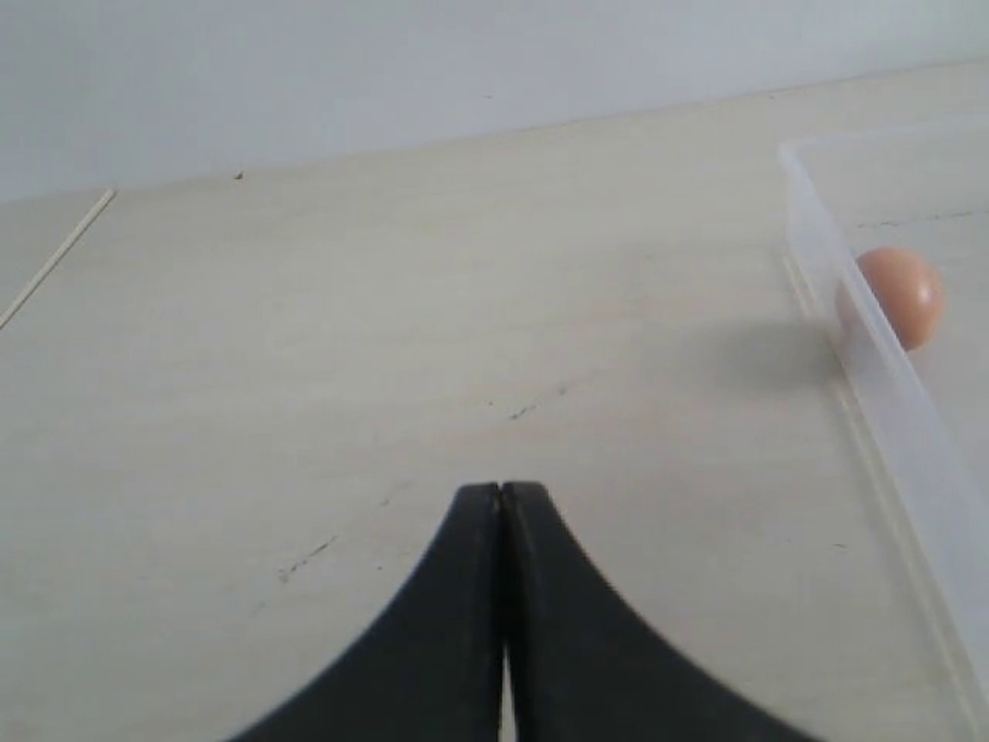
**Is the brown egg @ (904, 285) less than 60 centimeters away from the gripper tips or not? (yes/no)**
Yes

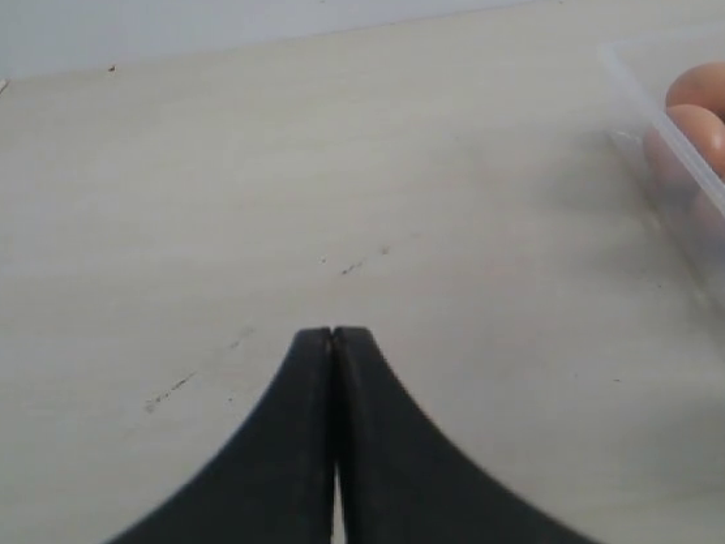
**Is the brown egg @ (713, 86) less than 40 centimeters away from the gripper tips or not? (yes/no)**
Yes

